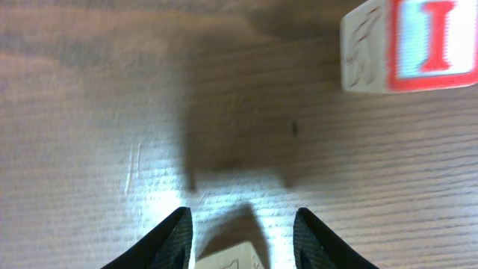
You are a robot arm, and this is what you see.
What's the straight-line gap from fingertip to the block at (408,44)?
A) 8.2 cm
B) 15.9 cm
C) 59.8 cm
D) 30.8 cm
Answer: A
